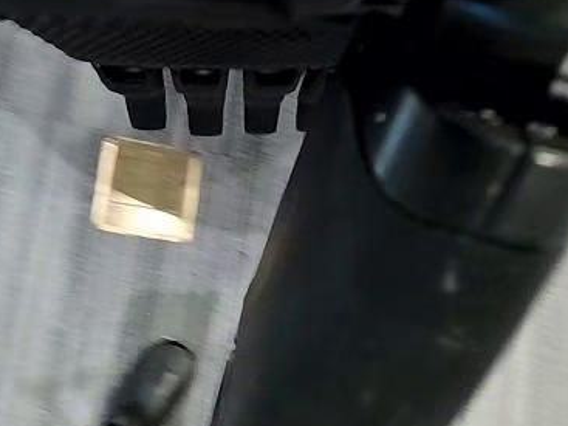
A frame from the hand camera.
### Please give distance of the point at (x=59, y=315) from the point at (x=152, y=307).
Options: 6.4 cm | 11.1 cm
11.1 cm

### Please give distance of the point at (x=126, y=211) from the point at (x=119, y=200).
1.6 cm

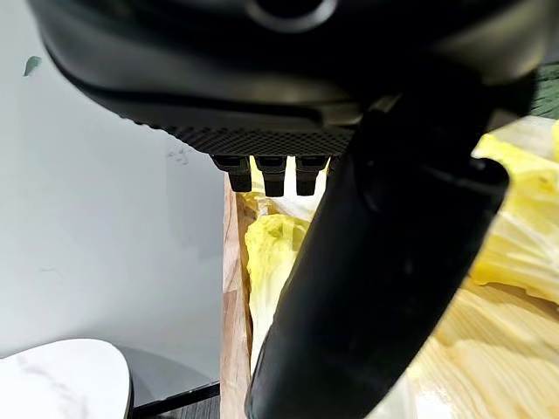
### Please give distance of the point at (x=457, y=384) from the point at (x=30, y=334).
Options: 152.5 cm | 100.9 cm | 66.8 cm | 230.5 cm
100.9 cm

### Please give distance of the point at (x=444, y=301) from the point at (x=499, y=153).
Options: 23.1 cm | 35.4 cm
23.1 cm

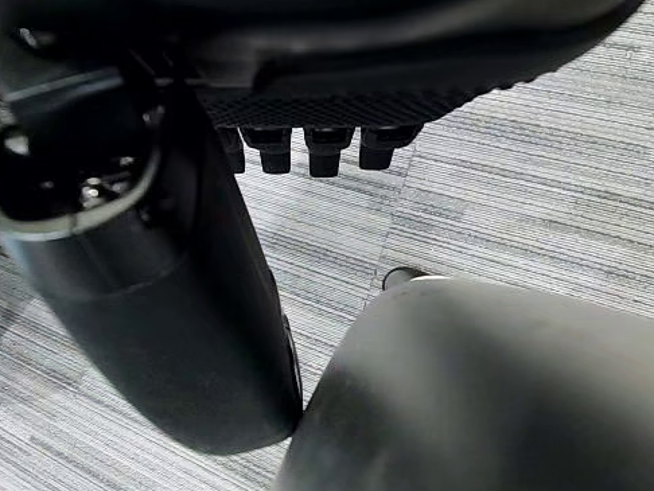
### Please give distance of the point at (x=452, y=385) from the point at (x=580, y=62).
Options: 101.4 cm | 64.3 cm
64.3 cm

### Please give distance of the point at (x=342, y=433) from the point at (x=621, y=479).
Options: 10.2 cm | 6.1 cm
6.1 cm

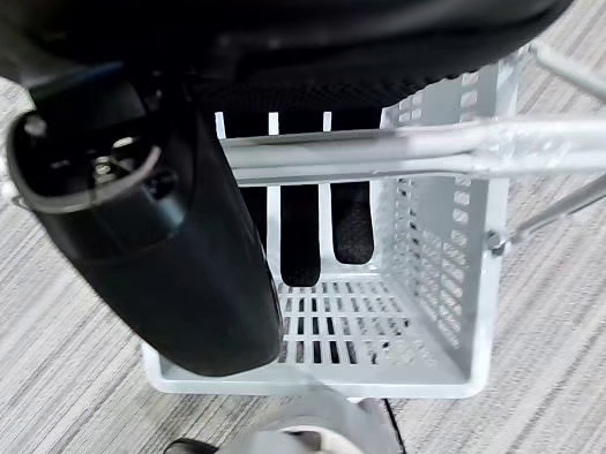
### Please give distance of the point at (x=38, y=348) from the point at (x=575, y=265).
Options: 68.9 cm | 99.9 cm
99.9 cm

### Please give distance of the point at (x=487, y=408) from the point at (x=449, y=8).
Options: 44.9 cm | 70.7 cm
70.7 cm

